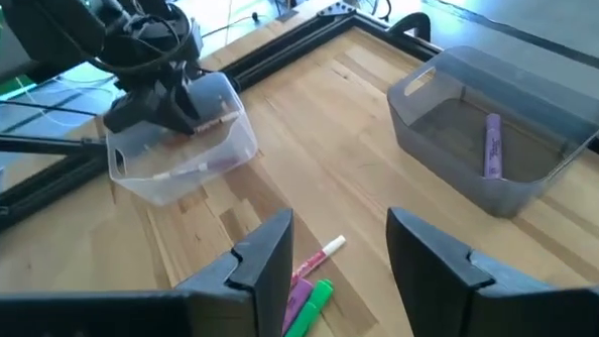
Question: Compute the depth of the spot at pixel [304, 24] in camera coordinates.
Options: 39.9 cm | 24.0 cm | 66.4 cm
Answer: 66.4 cm

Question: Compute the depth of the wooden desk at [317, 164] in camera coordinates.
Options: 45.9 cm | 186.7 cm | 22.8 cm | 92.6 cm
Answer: 45.9 cm

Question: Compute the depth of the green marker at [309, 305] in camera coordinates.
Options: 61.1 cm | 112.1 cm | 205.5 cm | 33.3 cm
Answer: 33.3 cm

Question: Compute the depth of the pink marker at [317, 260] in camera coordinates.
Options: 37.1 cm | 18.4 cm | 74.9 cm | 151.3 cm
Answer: 37.1 cm

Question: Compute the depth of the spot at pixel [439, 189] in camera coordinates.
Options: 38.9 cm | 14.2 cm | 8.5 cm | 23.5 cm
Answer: 38.9 cm

